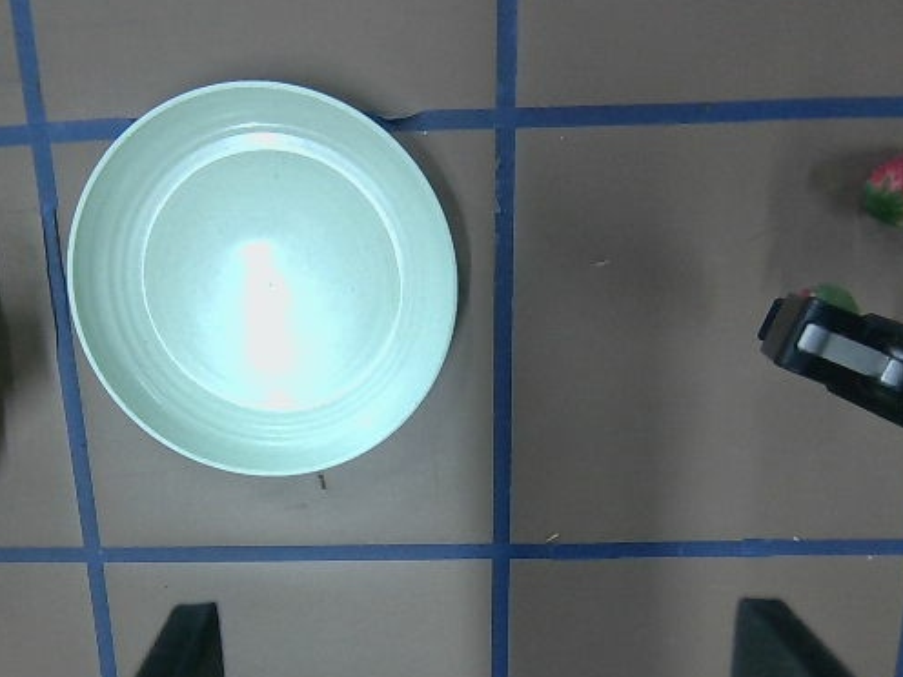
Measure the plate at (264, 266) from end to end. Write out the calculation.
Actual size ≈ 19.6 cm
Endpoints: (262, 82), (262, 474)
Apparent size = 474 − 82 = 392 px
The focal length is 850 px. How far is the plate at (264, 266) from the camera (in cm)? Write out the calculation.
Distance from the camera = focal length × actual size ÷ apparent size = 850 × 19.6 ÷ 392 = 42.5 cm
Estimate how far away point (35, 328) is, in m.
0.462
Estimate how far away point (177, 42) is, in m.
0.420
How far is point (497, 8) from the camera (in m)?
0.412
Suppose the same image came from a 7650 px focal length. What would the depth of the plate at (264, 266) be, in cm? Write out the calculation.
Distance from the camera = focal length × actual size ÷ apparent size = 7650 × 19.6 ÷ 392 = 382.5 cm
